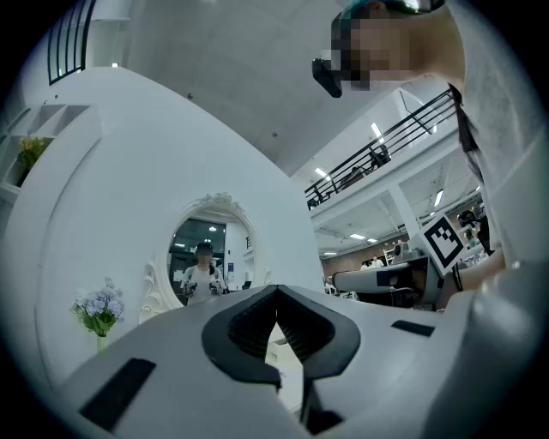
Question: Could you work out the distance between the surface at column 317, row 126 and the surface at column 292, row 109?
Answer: 0.92 m

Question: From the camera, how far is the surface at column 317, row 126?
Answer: 3.27 m

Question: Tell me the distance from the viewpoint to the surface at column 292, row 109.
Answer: 2.92 m

